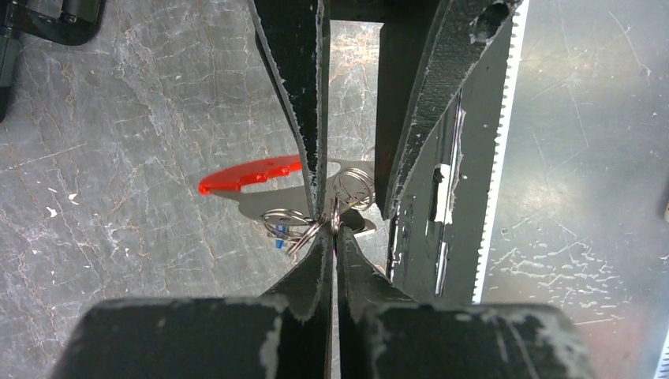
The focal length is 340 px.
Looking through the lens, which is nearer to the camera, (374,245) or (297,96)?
(297,96)

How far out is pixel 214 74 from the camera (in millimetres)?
330

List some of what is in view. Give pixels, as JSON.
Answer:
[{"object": "red fob", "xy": [249, 175]}, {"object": "keyring", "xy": [353, 185]}]

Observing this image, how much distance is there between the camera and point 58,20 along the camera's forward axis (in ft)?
0.900

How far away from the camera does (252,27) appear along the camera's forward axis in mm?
326

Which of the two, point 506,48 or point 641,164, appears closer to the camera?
point 506,48

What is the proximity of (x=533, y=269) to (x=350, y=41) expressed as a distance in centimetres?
37.3

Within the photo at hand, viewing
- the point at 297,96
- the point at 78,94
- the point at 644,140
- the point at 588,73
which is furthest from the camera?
the point at 644,140

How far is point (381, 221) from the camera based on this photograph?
39.9 centimetres

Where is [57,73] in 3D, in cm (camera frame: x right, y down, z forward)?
(-25.6, -10.6, 30.6)

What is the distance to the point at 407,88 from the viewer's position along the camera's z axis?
3.97 inches

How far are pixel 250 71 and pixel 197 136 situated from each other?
8.4cm

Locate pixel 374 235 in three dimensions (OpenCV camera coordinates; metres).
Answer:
(0.040, 0.053, 0.402)

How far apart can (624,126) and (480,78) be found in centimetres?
21.2

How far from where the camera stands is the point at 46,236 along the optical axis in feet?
1.108

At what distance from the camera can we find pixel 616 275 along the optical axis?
482 millimetres

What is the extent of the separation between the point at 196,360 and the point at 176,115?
348mm

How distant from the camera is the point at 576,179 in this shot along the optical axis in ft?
1.413
